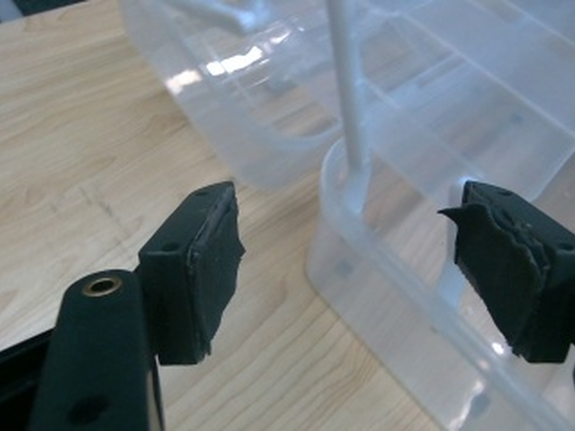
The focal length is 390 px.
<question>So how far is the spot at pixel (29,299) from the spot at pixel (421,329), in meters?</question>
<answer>0.244 metres</answer>
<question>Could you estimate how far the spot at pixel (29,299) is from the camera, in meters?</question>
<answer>0.246 metres</answer>
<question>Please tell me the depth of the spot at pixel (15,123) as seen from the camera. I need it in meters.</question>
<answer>0.312 metres</answer>
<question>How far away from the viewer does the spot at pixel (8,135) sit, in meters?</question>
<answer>0.306 metres</answer>
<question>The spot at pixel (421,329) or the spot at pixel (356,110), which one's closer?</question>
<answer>the spot at pixel (356,110)</answer>
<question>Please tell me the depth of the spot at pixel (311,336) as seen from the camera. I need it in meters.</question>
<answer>0.247 metres</answer>
